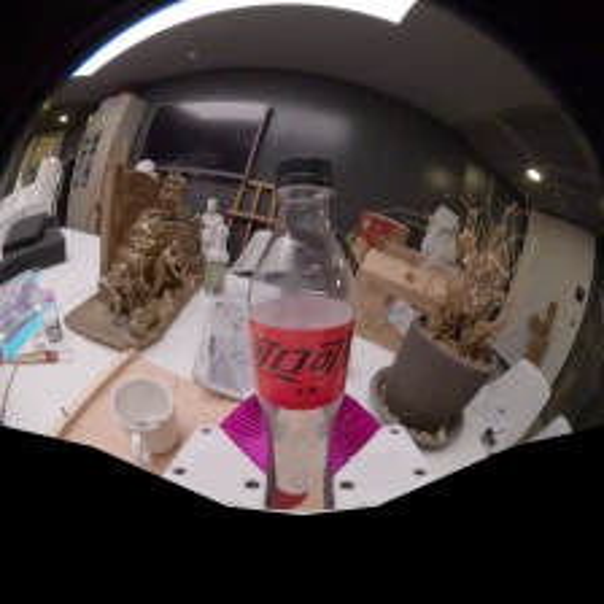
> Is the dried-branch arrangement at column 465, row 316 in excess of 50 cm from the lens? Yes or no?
no
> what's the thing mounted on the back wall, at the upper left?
a dark flat screen
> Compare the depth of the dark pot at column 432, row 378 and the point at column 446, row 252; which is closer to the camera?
dark pot at column 432, row 378
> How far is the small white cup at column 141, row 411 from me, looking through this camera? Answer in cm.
26.1
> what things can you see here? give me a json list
["plastic bottle with red label", "white mug", "wooden tray", "bronze-coloured sculpture", "potted dry plant", "cardboard box", "wall screen", "small white statue", "wooden easel", "white table"]
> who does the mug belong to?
can't tell from the photo who owns it.
